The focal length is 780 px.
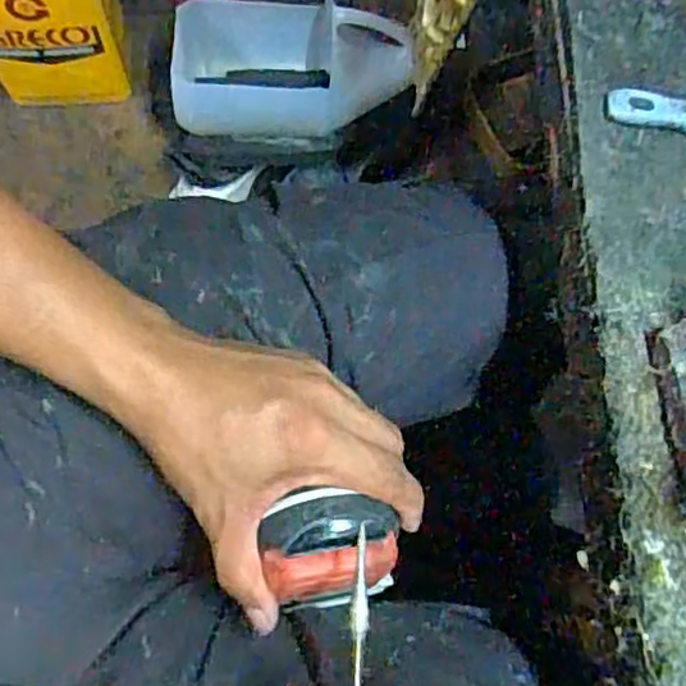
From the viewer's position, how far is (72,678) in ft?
1.140

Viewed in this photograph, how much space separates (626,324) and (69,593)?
28.8cm

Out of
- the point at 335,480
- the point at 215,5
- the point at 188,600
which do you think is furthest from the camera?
the point at 215,5

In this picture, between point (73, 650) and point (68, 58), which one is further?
point (68, 58)

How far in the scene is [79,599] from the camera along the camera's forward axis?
1.194 feet

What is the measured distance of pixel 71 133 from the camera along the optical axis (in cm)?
99.7

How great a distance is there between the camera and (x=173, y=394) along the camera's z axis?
1.109 ft

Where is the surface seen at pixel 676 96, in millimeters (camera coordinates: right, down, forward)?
(164, -122, 390)

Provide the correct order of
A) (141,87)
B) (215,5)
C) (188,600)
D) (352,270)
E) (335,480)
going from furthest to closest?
(141,87) → (215,5) → (352,270) → (188,600) → (335,480)

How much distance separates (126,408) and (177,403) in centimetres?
2.5

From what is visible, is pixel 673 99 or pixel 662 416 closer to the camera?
pixel 662 416

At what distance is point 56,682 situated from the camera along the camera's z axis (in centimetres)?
34.4

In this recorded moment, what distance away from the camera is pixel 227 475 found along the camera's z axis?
0.342 meters

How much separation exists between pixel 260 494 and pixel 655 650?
6.96 inches

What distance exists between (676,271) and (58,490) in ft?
1.020

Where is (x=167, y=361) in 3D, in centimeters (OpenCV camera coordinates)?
(-7.9, 0.8, 34.7)

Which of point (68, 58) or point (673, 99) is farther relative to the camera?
point (68, 58)

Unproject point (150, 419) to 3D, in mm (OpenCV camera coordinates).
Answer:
(-85, 34, 341)

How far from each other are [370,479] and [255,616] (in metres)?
0.090

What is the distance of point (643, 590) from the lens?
1.079 feet

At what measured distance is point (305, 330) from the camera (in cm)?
40.7

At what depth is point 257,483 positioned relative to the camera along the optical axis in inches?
13.50

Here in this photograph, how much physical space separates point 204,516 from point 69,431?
3.14 inches
